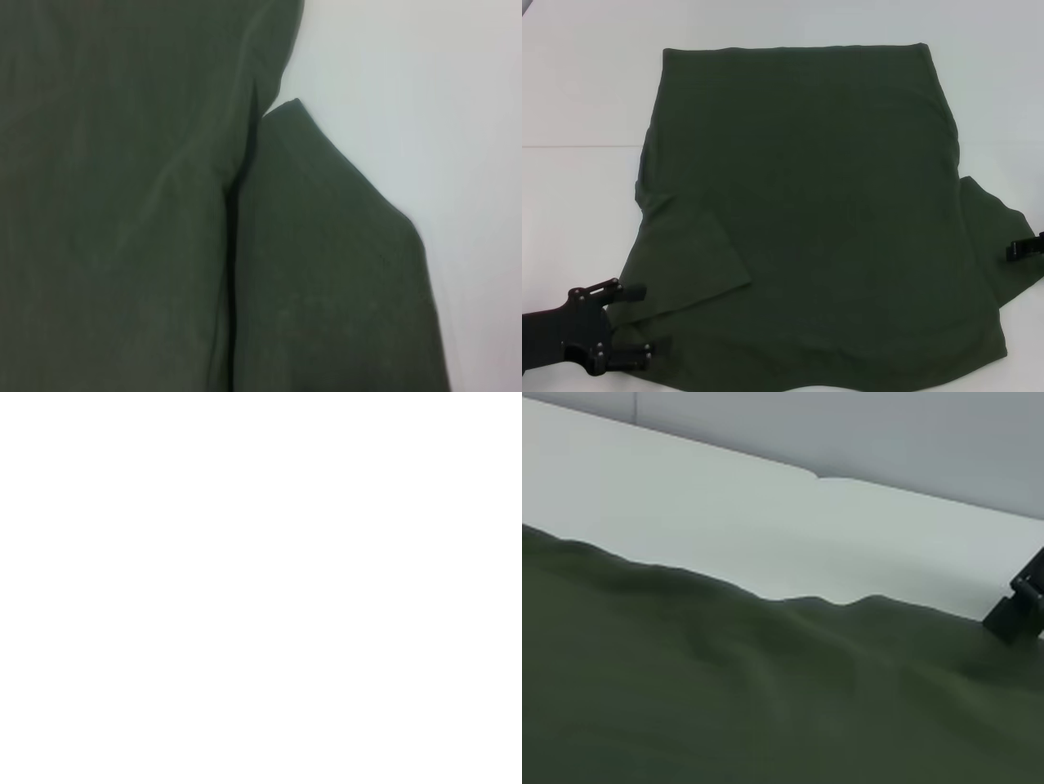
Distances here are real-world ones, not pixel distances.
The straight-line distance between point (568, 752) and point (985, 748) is 178 millimetres.
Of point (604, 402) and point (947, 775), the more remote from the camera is point (604, 402).
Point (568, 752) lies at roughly 457 millimetres from the camera.
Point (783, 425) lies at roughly 936 millimetres from the camera.
